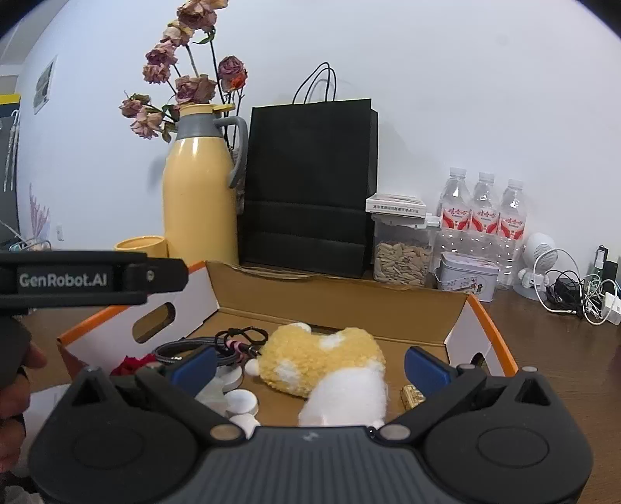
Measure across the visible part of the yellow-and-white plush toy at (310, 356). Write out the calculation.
Real size ≈ 10.3 cm
Endpoints: (250, 375), (373, 337)
Size in the image = √((373 - 250)² + (375 - 337)²) = 129 px
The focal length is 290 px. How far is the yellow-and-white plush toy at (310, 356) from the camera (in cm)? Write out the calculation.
Depth = focal length × real size / size in the image = 290 × 10.3 / 129 = 23.2 cm
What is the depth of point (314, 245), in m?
0.534
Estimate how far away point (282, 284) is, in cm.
33.6
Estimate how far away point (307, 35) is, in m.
0.495
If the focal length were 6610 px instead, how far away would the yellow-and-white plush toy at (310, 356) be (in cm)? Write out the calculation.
Depth = focal length × real size / size in the image = 6610 × 10.3 / 129 = 527.8 cm
